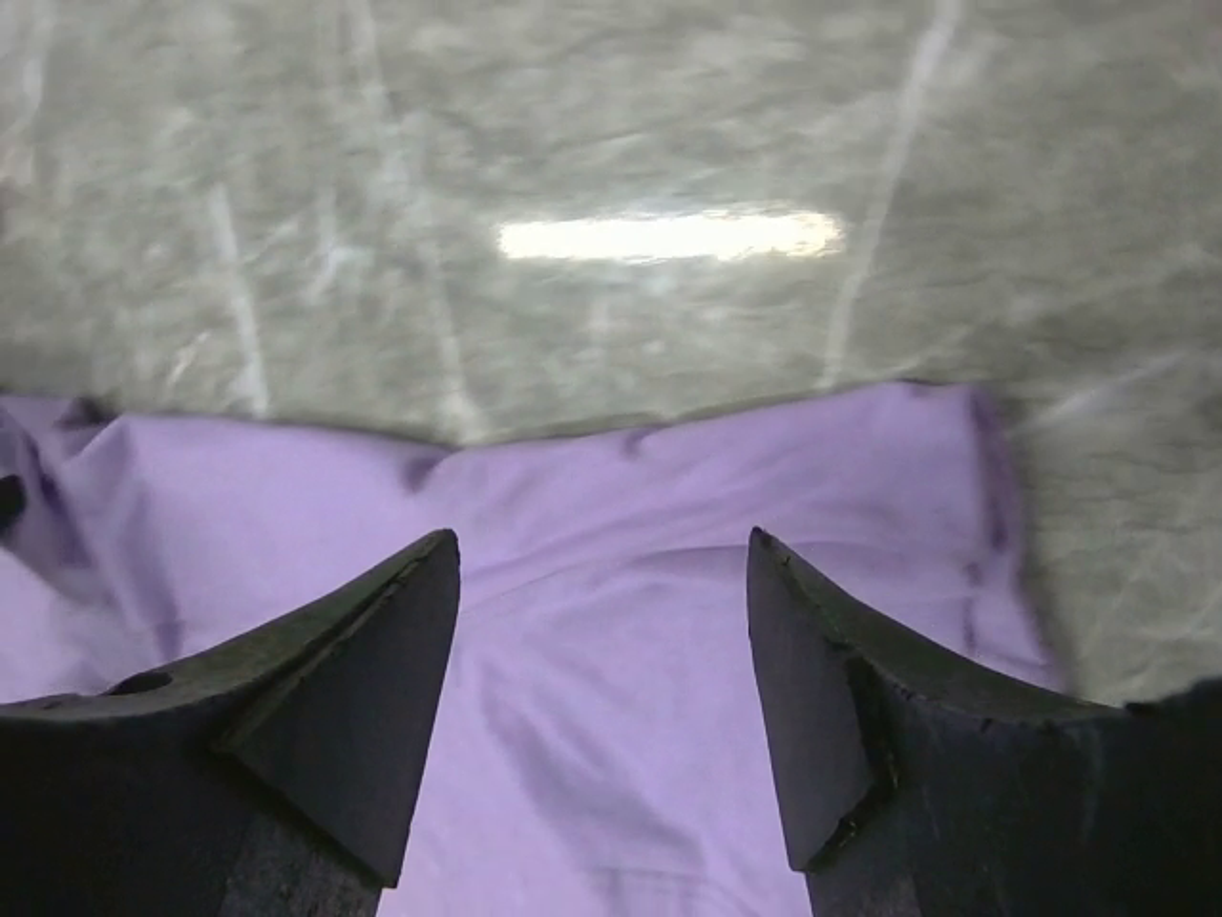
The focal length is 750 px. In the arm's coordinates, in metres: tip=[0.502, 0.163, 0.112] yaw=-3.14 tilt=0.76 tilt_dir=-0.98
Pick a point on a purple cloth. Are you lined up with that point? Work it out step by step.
Purple cloth: at (611, 650)
Going straight down, the gripper lands at: (753, 445)
Gap right in the image ≈ -0.051 m
Gap up in the image ≈ -0.084 m
Image right, in the arm's axes = (cos(yaw), sin(yaw)) = (cos(-3.14), sin(-3.14)) = (-1.000, -0.002)
Image up, in the arm's axes = (-sin(yaw), cos(yaw)) = (0.002, -1.000)
Move = gap right × image right + gap up × image up = -0.051 × (-1.000, -0.002) + (-0.084) × (0.002, -1.000) = (0.051, 0.084) m
New position = tip + move = (0.502, 0.163) + (0.051, 0.084) = (0.553, 0.247) m
Length of the move = √(0.051² + 0.084²) = 0.098 m
Lined up (within 0.02 m)? 0.098 ≥ 0.02, so no
